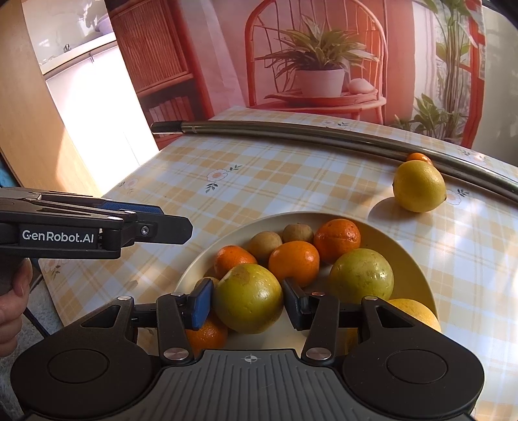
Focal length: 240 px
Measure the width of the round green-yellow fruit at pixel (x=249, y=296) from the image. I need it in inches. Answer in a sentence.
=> A gripper closing on the round green-yellow fruit at pixel (x=249, y=296) needs an opening of about 1.5in.
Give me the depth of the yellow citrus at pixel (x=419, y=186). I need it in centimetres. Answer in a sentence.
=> The depth of the yellow citrus at pixel (x=419, y=186) is 19.0cm.
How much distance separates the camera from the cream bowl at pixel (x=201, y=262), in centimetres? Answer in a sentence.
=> In this image, the depth of the cream bowl at pixel (x=201, y=262) is roughly 20.1cm.
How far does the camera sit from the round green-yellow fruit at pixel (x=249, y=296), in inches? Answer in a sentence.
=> The distance between the lens and the round green-yellow fruit at pixel (x=249, y=296) is 4.7in.
